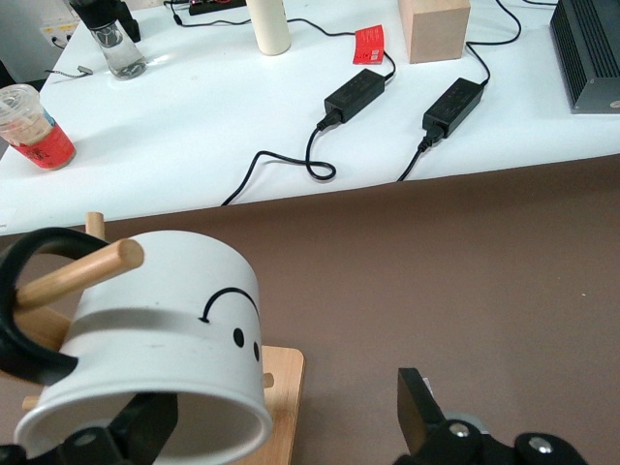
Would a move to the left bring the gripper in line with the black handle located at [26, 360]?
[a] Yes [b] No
[a] Yes
